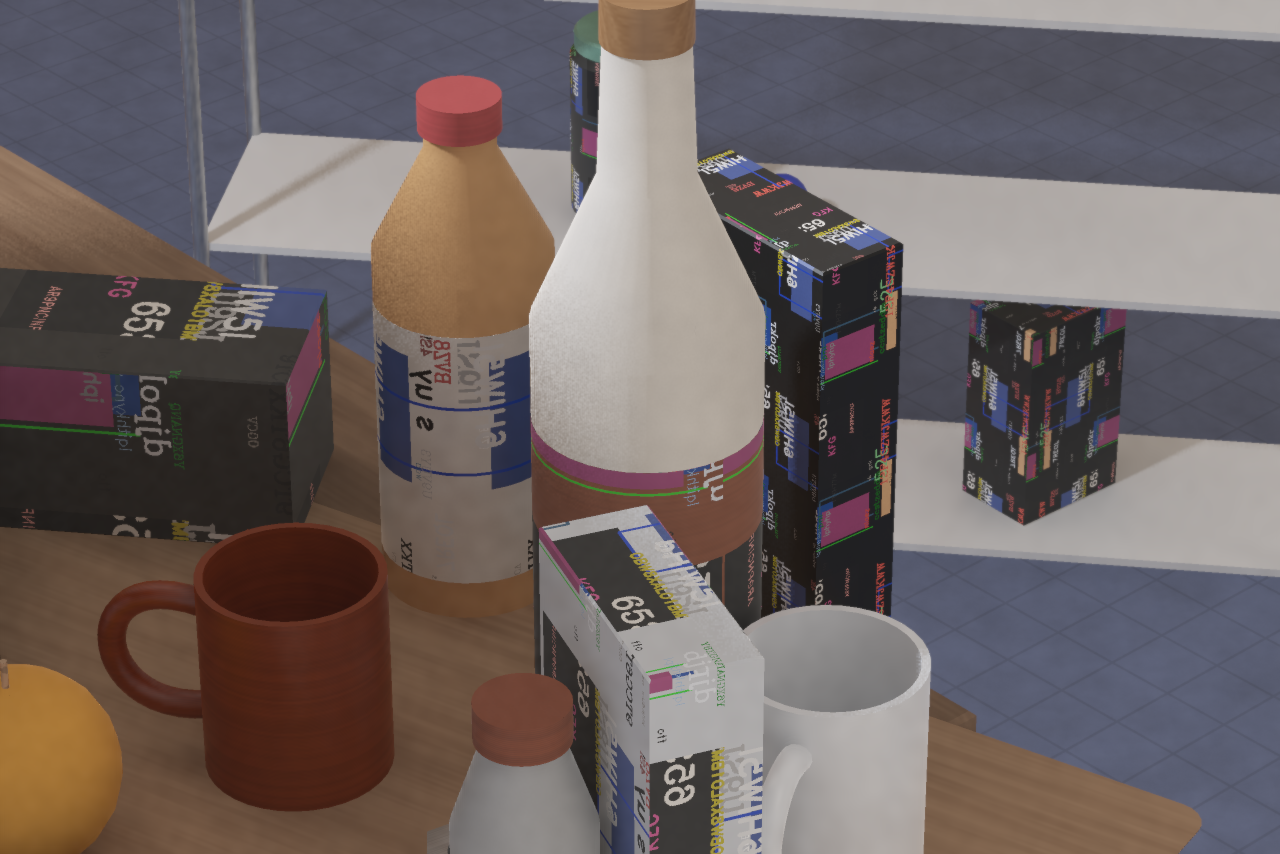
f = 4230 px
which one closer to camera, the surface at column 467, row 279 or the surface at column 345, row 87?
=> the surface at column 467, row 279
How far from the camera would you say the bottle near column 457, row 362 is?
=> 1.5 m
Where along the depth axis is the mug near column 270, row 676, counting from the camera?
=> 1.4 m
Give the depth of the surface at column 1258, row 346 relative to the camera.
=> 3.4 m
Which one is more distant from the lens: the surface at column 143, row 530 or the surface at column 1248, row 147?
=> the surface at column 1248, row 147
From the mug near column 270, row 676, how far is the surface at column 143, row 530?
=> 0.2 m
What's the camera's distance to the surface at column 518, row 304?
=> 1.5 m
